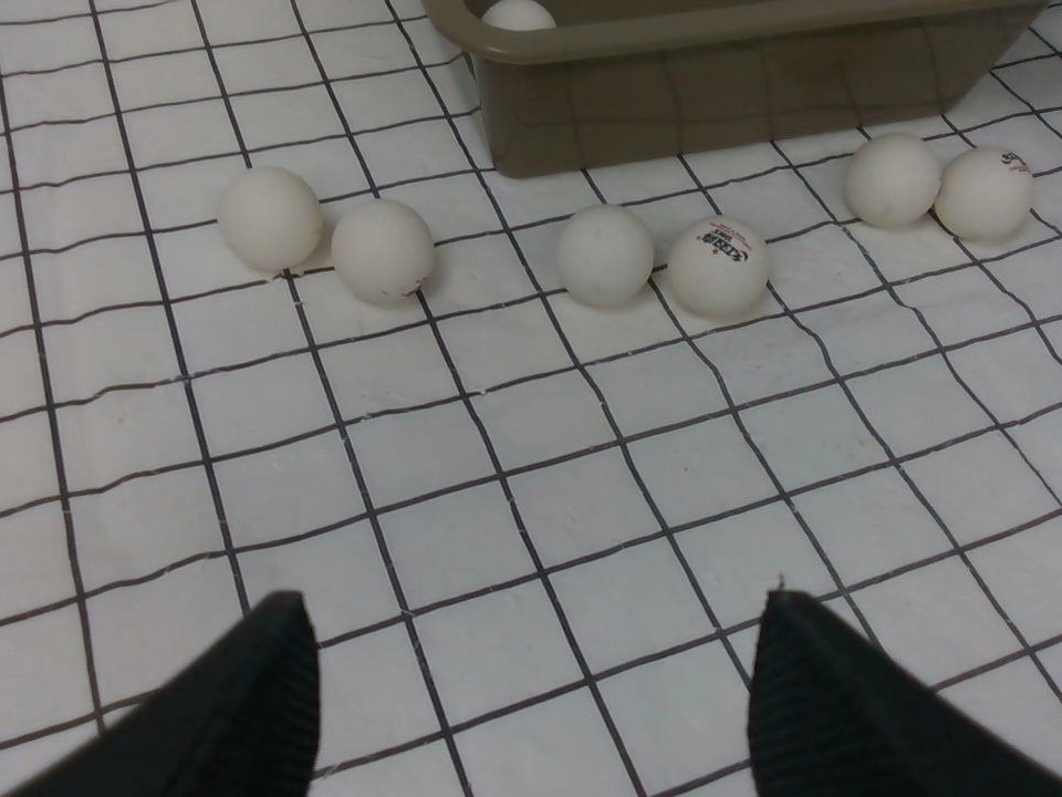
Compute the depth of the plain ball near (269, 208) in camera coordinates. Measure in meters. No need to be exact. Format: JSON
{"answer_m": 0.39}
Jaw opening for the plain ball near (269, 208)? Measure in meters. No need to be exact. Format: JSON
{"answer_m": 0.04}
